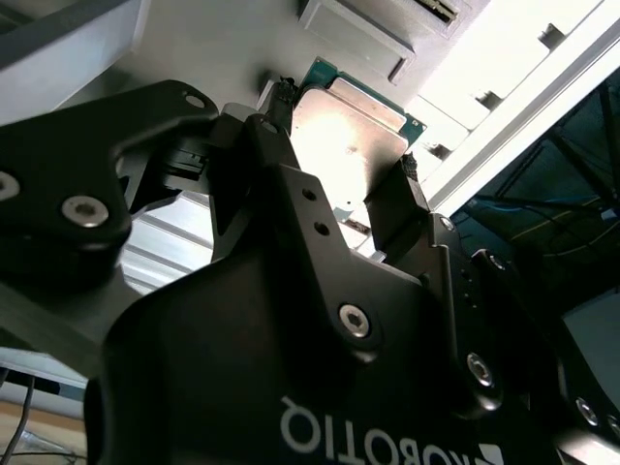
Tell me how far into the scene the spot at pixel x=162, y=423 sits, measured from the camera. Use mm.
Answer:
Roughly 50 mm.
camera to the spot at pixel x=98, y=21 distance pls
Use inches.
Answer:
Roughly 6.0 in.
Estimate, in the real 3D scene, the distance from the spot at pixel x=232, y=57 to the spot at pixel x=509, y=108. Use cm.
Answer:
They're about 15.9 cm apart.
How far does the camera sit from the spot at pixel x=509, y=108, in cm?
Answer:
22.1 cm or so.
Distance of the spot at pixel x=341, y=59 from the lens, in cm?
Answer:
19.9 cm.
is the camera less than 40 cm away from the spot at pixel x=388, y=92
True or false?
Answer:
true
